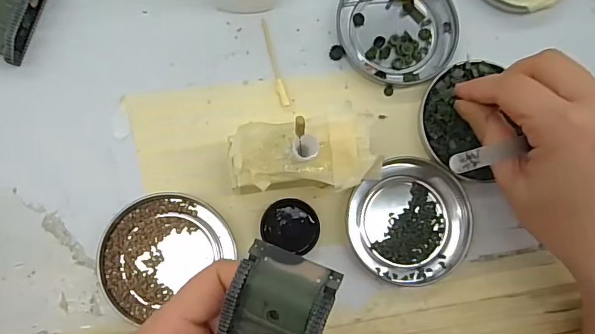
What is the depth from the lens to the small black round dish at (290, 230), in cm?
27.8
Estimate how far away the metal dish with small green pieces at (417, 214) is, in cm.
29.0
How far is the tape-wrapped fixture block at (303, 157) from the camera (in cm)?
26.6
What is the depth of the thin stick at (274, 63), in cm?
29.0
